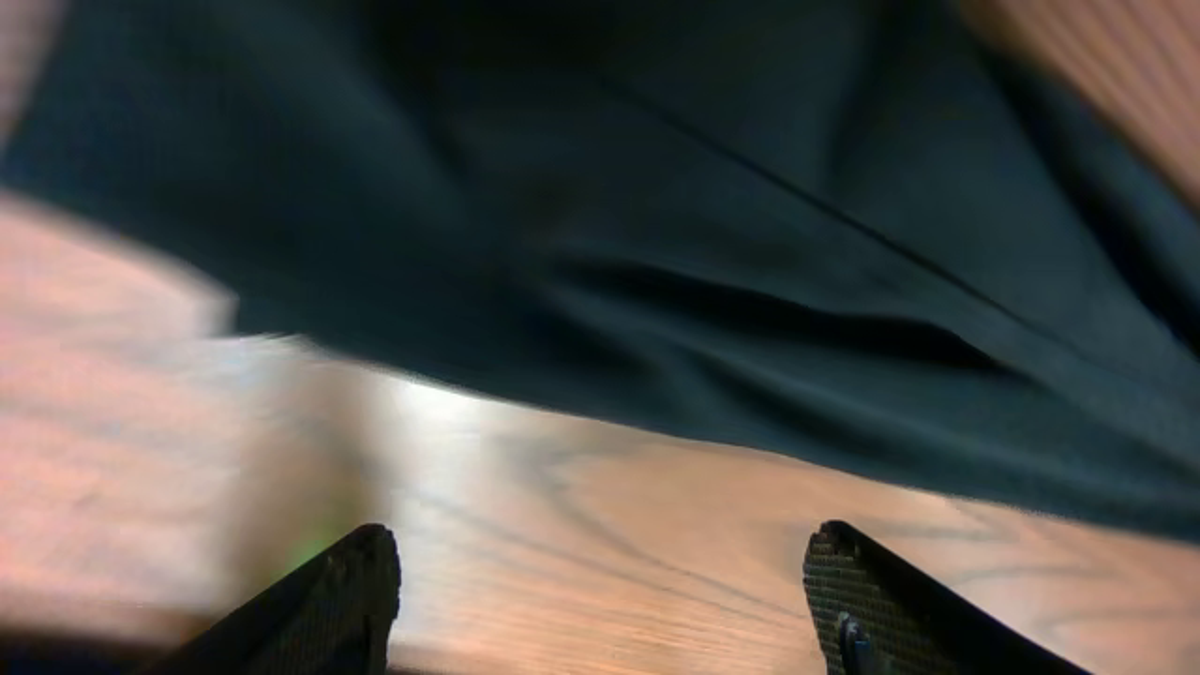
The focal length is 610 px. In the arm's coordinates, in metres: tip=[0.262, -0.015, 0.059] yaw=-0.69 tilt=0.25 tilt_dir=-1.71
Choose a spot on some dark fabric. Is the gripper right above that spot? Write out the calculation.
Dark fabric: at (726, 222)
Where the gripper would land: (562, 294)
Error right in the picture ≈ 0.039 m
Error up in the picture ≈ 0.018 m
Picture right, in the arm's axes = (cos(yaw), sin(yaw)) = (cos(-0.69), sin(-0.69)) = (0.771, -0.637)
Picture up, in the arm's axes = (-sin(yaw), cos(yaw)) = (0.637, 0.771)
Move = error right · picture right + error up · picture up = 0.039 · (0.771, -0.637) + 0.018 · (0.637, 0.771) = (0.042, -0.011) m
New position = tip + move = (0.262, -0.015) + (0.042, -0.011) = (0.304, -0.026) m
Length of the move = √(0.042² + (-0.011)²) = 0.043 m
Lined up (within 0.02 m)? 0.043 ≥ 0.02, so no
